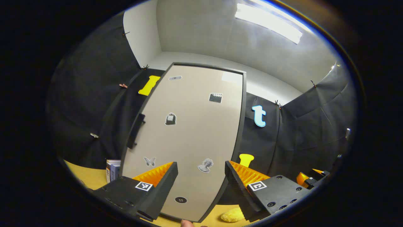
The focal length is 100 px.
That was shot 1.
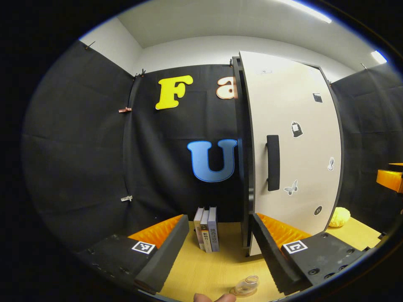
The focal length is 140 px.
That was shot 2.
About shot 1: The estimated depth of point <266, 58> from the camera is 1138 millimetres.
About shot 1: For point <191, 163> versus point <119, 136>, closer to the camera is point <191, 163>.
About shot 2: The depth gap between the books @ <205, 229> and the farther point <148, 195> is 421 millimetres.
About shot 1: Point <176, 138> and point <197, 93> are 204 millimetres apart.
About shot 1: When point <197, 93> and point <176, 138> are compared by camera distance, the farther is point <197, 93>.
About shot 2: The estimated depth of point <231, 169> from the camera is 819 millimetres.
